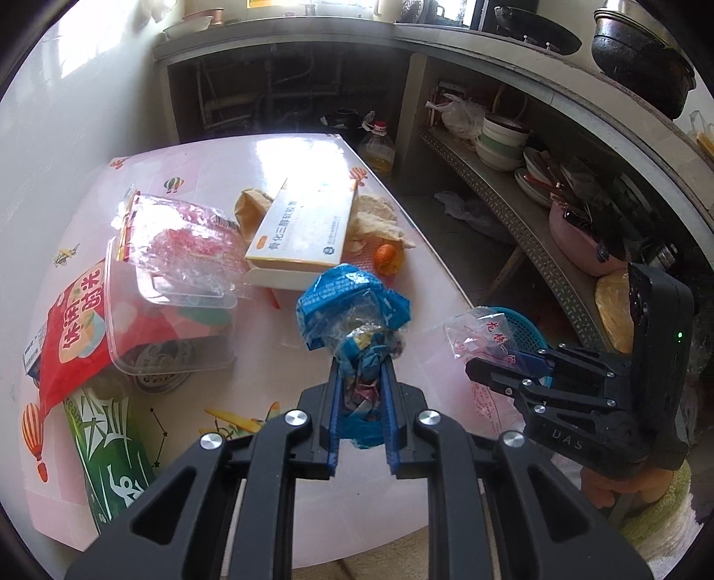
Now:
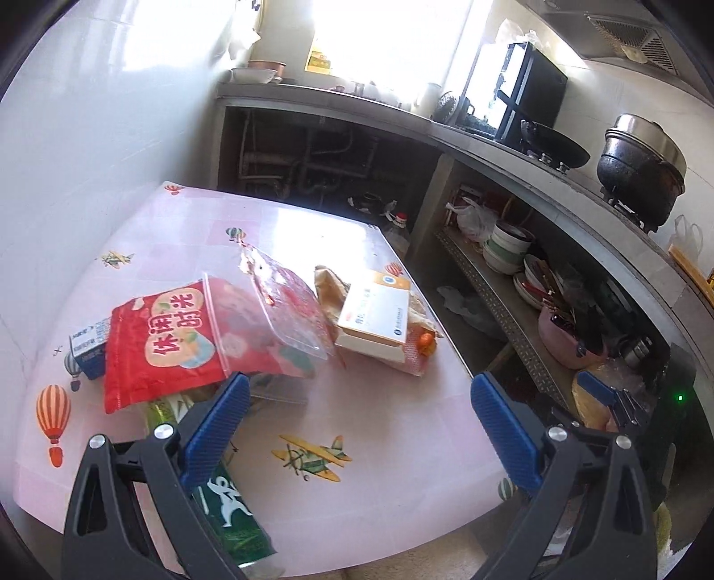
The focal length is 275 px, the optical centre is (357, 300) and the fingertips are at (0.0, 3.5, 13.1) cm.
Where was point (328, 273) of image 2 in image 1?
[249, 195]
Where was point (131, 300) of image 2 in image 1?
[59, 296]
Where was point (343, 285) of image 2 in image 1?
[270, 204]
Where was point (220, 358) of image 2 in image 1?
[108, 337]
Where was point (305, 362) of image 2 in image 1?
[216, 314]
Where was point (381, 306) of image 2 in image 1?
[309, 219]
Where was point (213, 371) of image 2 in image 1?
[103, 354]
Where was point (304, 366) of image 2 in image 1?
[213, 321]
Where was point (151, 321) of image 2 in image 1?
[65, 313]
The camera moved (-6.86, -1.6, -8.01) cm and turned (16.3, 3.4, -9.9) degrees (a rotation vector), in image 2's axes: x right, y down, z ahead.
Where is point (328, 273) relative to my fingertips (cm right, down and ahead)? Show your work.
Match in image 1: (249, 195)
Lens distortion: too large to triangulate
Depth by eye ≈ 32.2 cm
Right of the camera = (x - centre x) × depth / focal length = (328 - 357) × 32.2 / 275 = -3.4 cm
Down from the camera = (y - centre y) × depth / focal length = (273 - 300) × 32.2 / 275 = -3.2 cm
From the fingertips = (right, down, depth) - fingertips = (-3.4, -3.2, 32.2) - (0.0, 3.5, 13.1) = (-3.4, -6.7, 19.1) cm
Would the fingertips close on that exact spot? no
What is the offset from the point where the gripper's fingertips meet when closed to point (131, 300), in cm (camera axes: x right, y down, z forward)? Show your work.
Match in image 1: (59, 296)
Lens distortion: too large to triangulate
Depth by eye ≈ 20.8 cm
Right of the camera ≈ -22.7 cm
Down from the camera ≈ 0.1 cm
From the fingertips = (right, down, depth) - fingertips = (-22.7, 0.1, 20.8) - (0.0, 3.5, 13.1) = (-22.7, -3.4, 7.7) cm
Would the fingertips close on that exact spot? no
